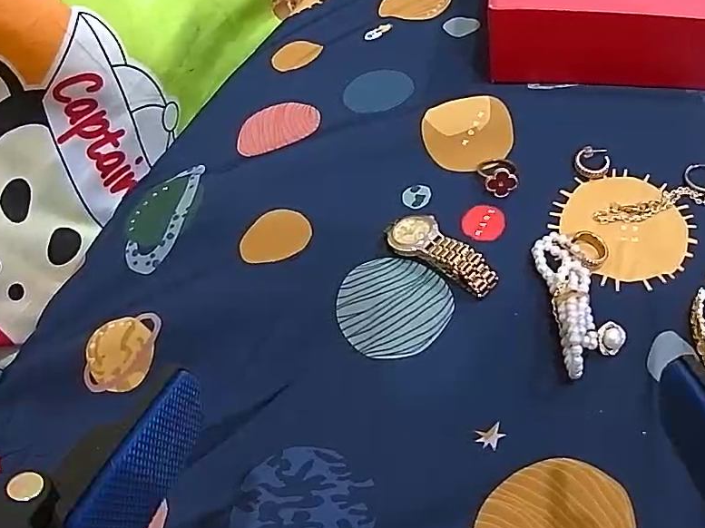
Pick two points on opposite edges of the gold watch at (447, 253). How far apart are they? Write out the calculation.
Physical size ~ 5.3 cm
Edges: (392, 223), (497, 280)
Size in pixels = sqrt((497 - 392)**2 + (280 - 223)**2) = 119 px
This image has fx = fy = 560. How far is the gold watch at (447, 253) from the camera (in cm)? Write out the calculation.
Depth = focal length * physical size / size in pixels = 560 * 5.3 / 119 = 24.9 cm
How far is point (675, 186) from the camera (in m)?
0.253
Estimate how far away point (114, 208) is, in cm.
28.8
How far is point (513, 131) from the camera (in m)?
0.285
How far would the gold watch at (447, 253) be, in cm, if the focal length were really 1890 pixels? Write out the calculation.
Depth = focal length * physical size / size in pixels = 1890 * 5.3 / 119 = 84.2 cm
